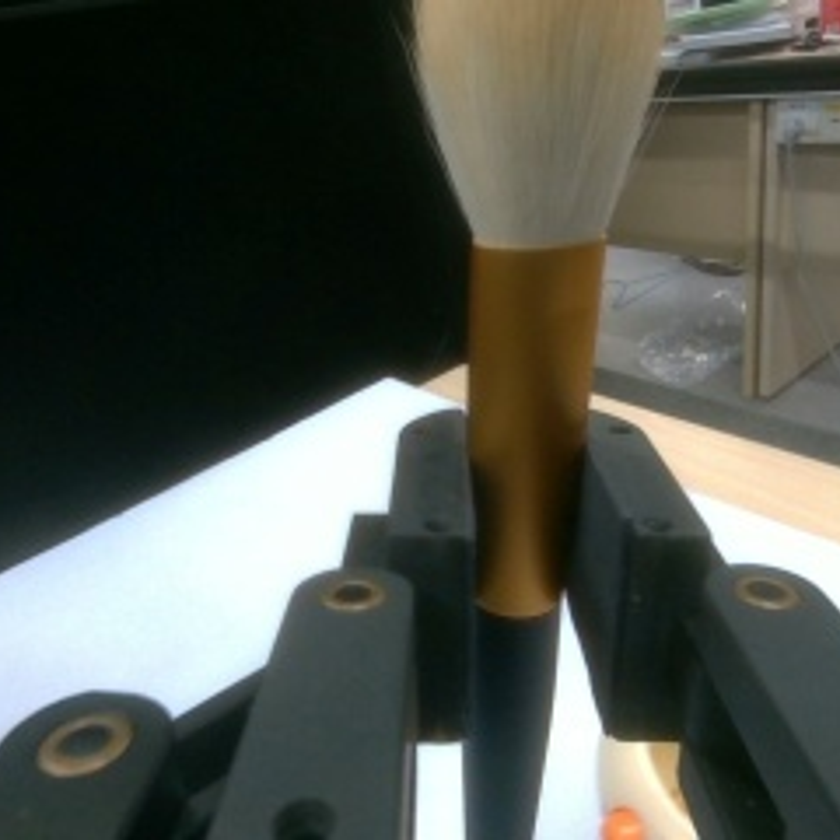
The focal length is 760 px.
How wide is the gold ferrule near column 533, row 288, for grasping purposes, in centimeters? 1.4
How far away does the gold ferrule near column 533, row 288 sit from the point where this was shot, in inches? 3.3
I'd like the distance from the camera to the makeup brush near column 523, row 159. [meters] 0.079
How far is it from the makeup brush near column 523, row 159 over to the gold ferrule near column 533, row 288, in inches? 0.5
